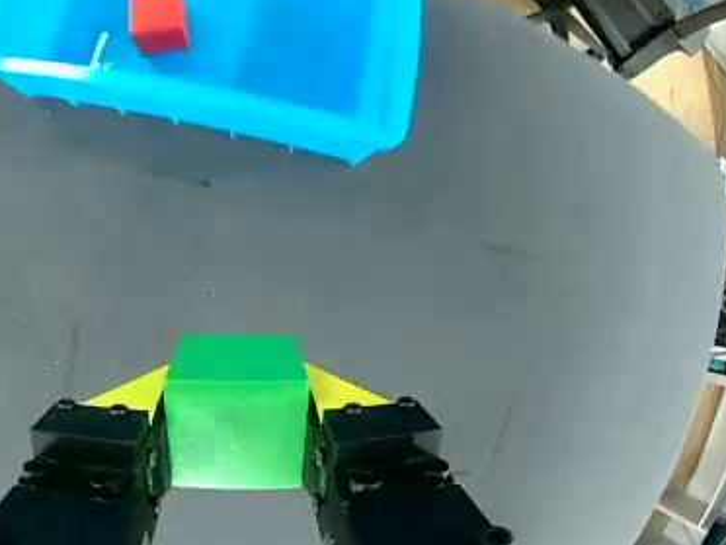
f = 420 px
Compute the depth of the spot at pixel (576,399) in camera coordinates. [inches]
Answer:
11.7in.
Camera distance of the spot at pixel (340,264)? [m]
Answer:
0.237m.
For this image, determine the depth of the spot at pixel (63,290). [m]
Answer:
0.195m.
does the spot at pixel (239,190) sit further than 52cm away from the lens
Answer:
No.
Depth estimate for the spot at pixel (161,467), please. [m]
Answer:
0.083m.
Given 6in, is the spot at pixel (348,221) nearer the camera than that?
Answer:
No.
